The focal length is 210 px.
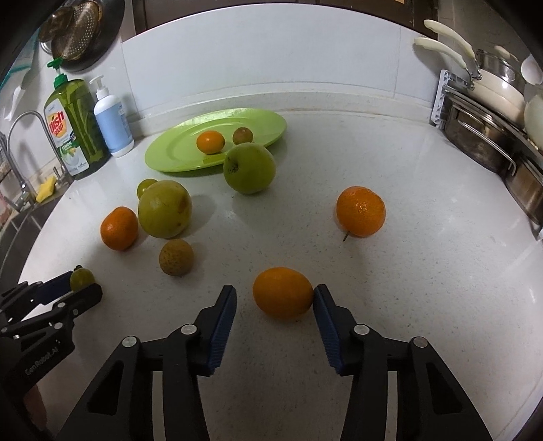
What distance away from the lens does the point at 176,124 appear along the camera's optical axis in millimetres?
365

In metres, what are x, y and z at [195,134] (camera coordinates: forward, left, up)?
(0.312, 0.134, 0.169)

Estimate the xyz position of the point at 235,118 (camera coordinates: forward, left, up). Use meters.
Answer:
(0.331, 0.071, 0.206)

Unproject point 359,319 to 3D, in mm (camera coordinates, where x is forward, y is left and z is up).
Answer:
(120, -55, -56)

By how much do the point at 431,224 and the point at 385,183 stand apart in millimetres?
71

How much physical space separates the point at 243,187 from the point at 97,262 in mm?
173

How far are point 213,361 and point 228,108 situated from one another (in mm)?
422

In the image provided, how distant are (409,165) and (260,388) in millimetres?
304

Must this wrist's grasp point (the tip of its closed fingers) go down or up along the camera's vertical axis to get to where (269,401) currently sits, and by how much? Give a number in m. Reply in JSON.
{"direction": "down", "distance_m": 0.058}

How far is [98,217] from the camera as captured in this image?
202 millimetres

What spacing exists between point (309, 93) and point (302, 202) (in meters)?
0.298

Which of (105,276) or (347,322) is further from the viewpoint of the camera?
(105,276)

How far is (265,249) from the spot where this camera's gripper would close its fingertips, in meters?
0.040

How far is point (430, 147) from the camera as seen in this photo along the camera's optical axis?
284mm

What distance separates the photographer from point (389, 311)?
0.120 metres

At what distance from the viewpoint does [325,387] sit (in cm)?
9.4

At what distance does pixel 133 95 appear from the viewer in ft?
0.977

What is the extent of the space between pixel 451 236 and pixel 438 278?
0.060m

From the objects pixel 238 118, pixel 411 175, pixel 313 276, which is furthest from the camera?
pixel 238 118

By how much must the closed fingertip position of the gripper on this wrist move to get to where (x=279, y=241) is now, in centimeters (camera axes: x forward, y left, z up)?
(3.5, -0.3, 3.0)

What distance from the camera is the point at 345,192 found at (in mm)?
152

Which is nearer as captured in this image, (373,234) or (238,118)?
(373,234)

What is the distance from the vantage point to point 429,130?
35.1cm

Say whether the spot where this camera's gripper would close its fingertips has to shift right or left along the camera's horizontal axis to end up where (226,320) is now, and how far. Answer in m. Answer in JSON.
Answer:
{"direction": "left", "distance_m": 0.024}

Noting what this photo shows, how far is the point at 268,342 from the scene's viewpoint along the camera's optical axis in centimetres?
11.5

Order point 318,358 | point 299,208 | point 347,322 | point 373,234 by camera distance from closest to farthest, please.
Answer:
point 347,322, point 318,358, point 373,234, point 299,208

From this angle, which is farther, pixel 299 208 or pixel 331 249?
pixel 299 208
